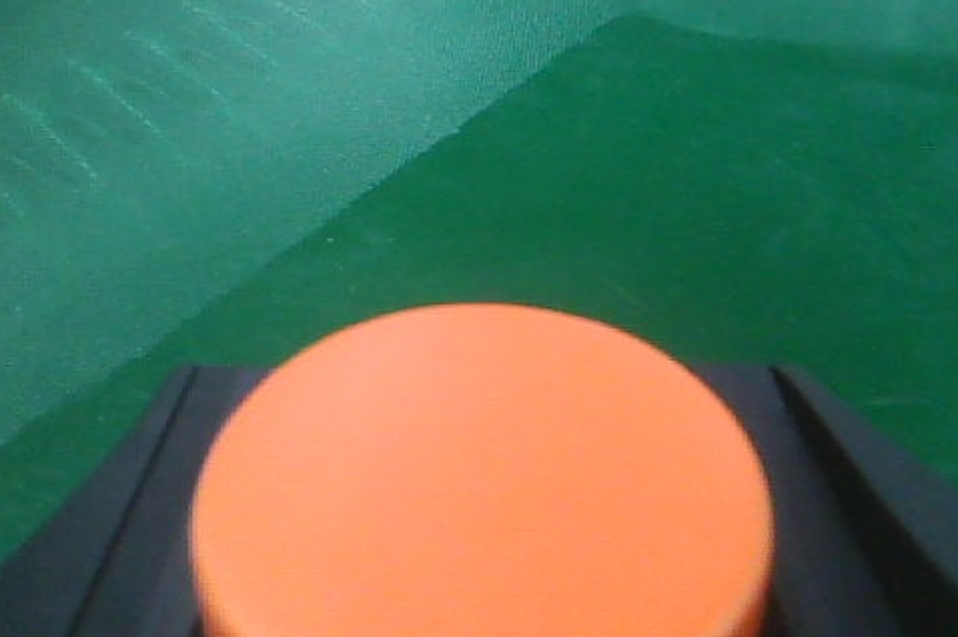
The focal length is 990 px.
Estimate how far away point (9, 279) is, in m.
0.23
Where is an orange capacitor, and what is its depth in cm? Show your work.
Position in the image: (471, 495)
Edges: (197, 495), (768, 495)
Apparent size = 768 − 197 = 571 px
Actual size ≈ 4.5 cm
Depth = focal length × actual size / apparent size = 990 × 4.5 / 571 = 7.8 cm
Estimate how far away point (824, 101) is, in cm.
27.9
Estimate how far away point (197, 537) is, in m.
0.07
